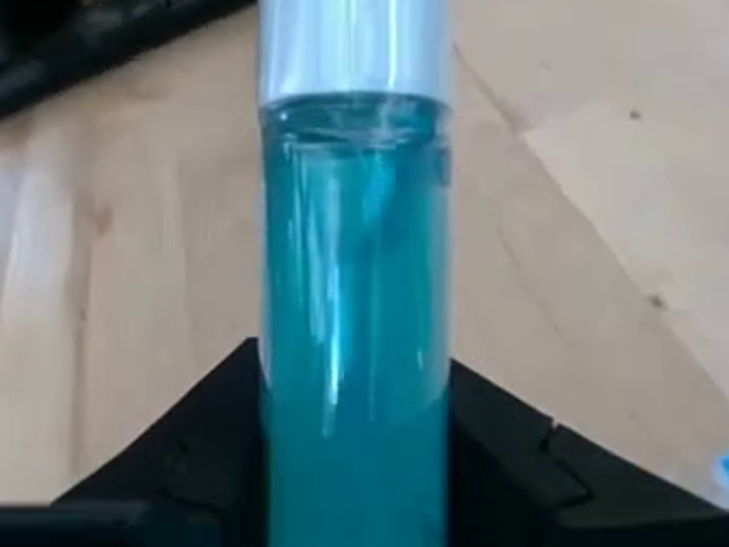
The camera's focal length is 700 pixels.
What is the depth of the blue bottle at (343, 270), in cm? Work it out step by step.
Physical size ≈ 1.9 cm
Edges: (264, 271), (446, 269)
Size in the image = √((446 - 264)² + (271 - 269)²) = 182 px
Distance = focal length · physical size / size in the image = 700 · 1.9 / 182 = 7.3 cm
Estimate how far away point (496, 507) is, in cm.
6.7
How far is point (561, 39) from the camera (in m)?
0.294
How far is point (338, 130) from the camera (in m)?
0.073
